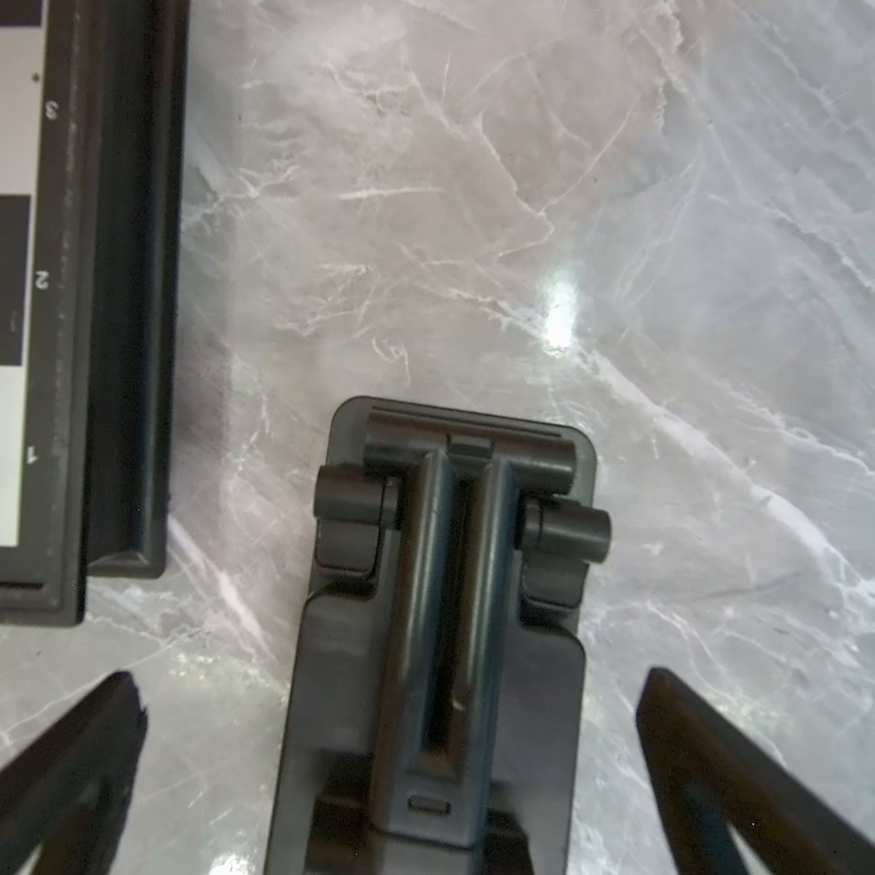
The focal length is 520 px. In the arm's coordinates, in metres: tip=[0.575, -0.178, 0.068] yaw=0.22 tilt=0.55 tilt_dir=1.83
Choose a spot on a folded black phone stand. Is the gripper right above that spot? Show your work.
Folded black phone stand: at (438, 632)
Spot straight below the gripper: (394, 661)
Gap right in the picture ≈ 0.009 m
Gap up in the picture ≈ 0.005 m
Picture right, in the arm's axes = (cos(yaw), sin(yaw)) = (cos(0.22), sin(0.22)) = (0.976, 0.218)
Picture up, in the arm's axes = (-sin(yaw), cos(yaw)) = (-0.218, 0.976)
Move = gap right × picture right + gap up × picture up = 0.009 × (0.976, 0.218) + 0.005 × (-0.218, 0.976) = (0.008, 0.007) m
New position = tip + move = (0.575, -0.178) + (0.008, 0.007) = (0.583, -0.171) m
Length of the move = √(0.008² + 0.007²) = 0.011 m
Lined up (within 0.02 m)? 0.011 < 0.02, so yes
